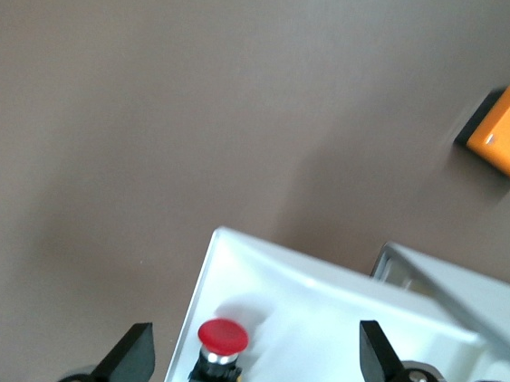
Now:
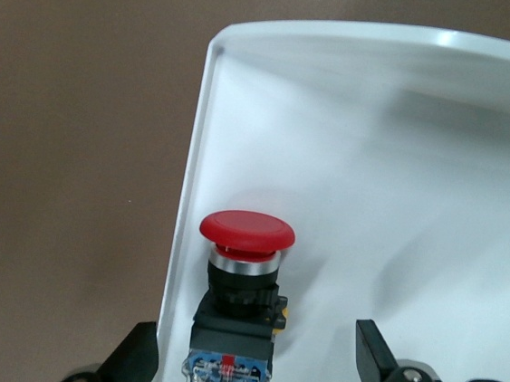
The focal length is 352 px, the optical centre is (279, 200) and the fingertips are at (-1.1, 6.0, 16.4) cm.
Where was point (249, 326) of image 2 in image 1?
out of view
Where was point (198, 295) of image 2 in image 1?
[191, 364]
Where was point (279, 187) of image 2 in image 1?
[243, 304]
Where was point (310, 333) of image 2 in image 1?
out of view
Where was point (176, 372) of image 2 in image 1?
out of view
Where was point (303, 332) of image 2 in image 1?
out of view
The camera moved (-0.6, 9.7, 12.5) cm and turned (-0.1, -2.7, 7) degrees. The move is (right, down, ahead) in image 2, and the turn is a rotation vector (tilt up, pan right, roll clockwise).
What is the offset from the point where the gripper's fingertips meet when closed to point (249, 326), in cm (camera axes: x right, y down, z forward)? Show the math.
In image 1: out of view, so can't triangulate
Depth ~ 13.9 cm
Right of the camera = (x - centre x) * depth / focal length = (249 - 279) * 13.9 / 352 = -1.2 cm
Down from the camera = (y - centre y) * depth / focal length = (326 - 200) * 13.9 / 352 = 5.0 cm
Offset = (right, down, depth) - fingertips = (-1.2, 5.0, 13.9) - (-1.1, 6.0, 16.4) = (-0.1, -1.0, -2.5) cm
If I closed now, would that point be between the fingertips? maybe
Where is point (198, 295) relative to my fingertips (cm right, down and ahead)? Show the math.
In image 1: (191, 364)
Lens distortion: small
Without the rotation = (191, 364) rotated by (0.1, 2.7, -7) degrees = (229, 370)
Disparity in y = 370 - 295 = 75 px
Pixels from centre = 370 - 200 = 170 px
Depth = (focal length * move down - pixels from centre * move ahead) / disparity = (352 * 9.7 - 170 * 12.5) / 75 = (3414.4 - 2125) / 75 = 1289.4 / 75 = 17.2 cm
Right of the camera = (x - centre x) * depth / focal length = (198 - 279) * 17.2 / 352 = -4.0 cm
Down from the camera = (y - centre y) * depth / focal length = (295 - 200) * 17.2 / 352 = 4.6 cm
Offset = (right, down, depth) - fingertips = (-4.0, 4.6, 17.2) - (-1.1, 6.0, 16.4) = (-2.9, -1.4, 0.8) cm
If I closed now, would that point be between the fingertips? maybe
